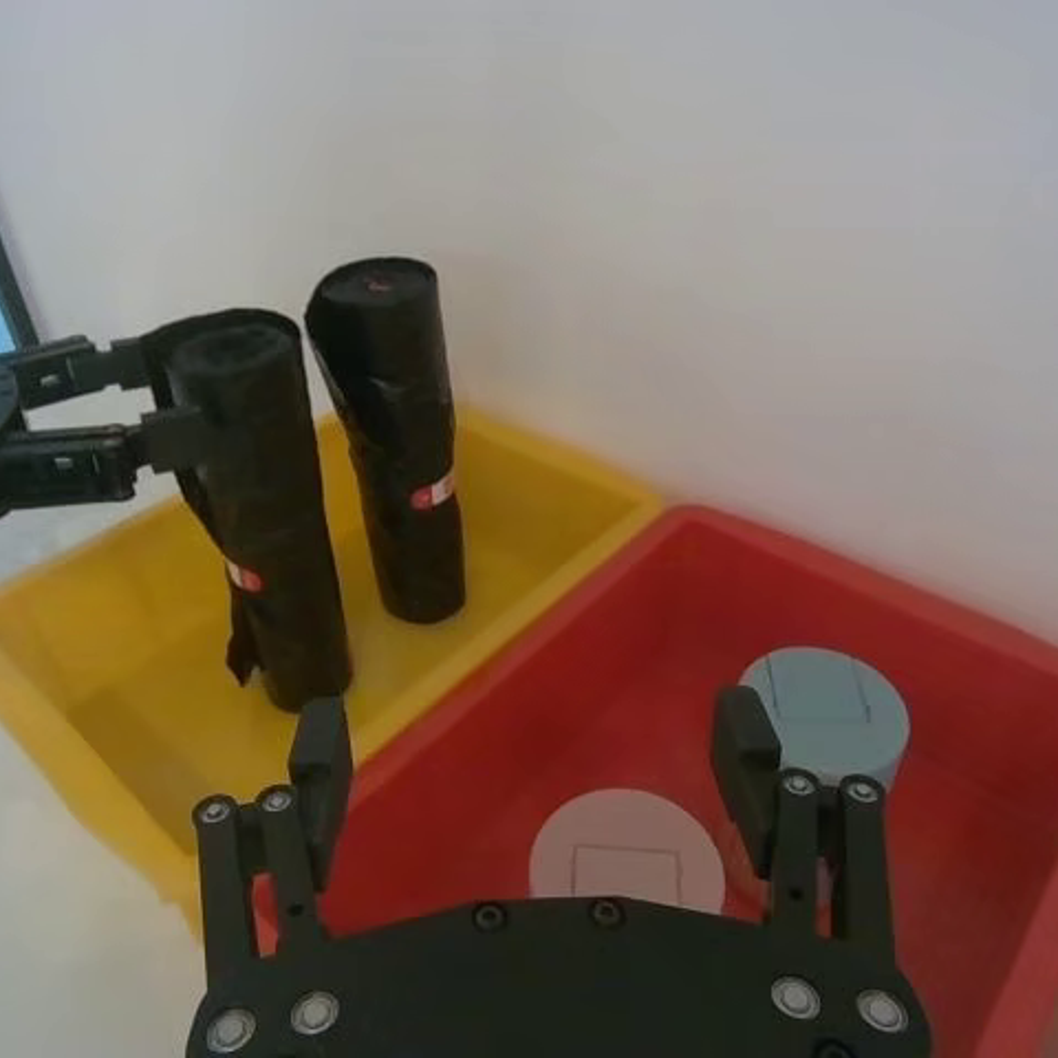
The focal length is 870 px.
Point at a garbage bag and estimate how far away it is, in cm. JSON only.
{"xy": [373, 309], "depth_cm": 30.9}
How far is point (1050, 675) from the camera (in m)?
0.282
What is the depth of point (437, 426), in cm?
34.9
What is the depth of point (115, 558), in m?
0.366
